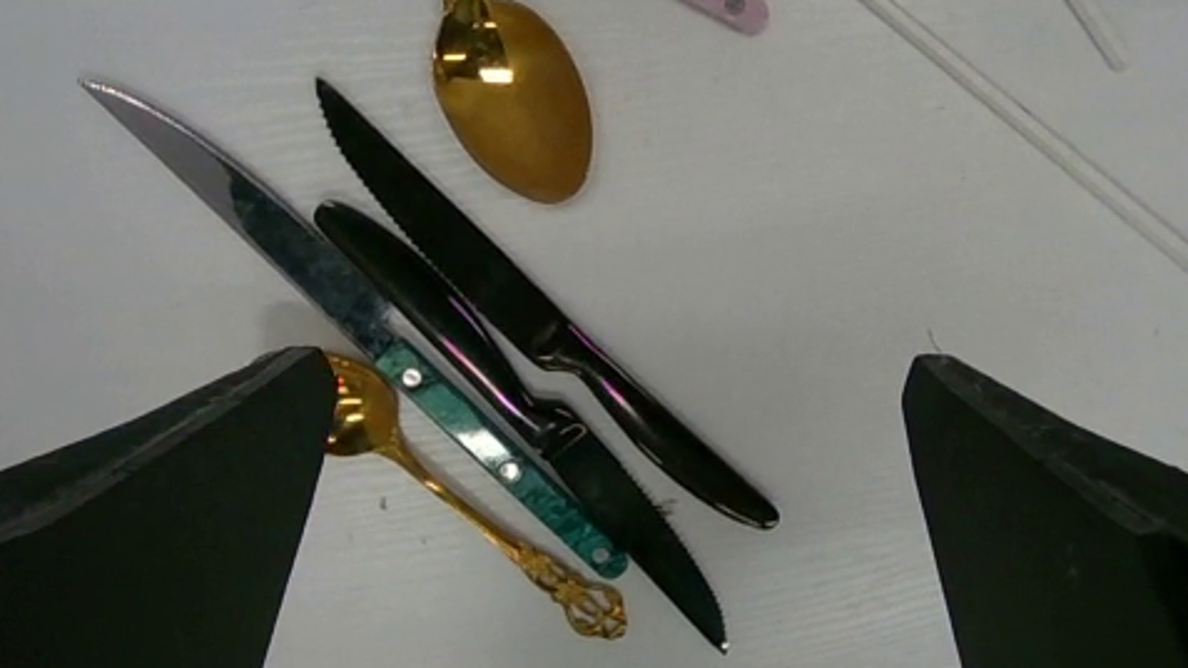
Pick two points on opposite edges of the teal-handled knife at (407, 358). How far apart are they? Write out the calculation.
Physical size ≈ 22.3 cm
Edge pixels: (131, 92), (624, 567)
Size in the image = √((624 − 131)² + (567 − 92)²) = 685 px
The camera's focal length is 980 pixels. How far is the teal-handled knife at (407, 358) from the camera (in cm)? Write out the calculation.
Depth = focal length × physical size / size in the image = 980 × 22.3 / 685 = 31.9 cm
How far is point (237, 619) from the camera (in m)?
0.12
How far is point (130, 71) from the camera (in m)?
0.29
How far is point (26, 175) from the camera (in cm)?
29.2
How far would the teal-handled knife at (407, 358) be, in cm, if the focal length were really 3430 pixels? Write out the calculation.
Depth = focal length × physical size / size in the image = 3430 × 22.3 / 685 = 111.7 cm
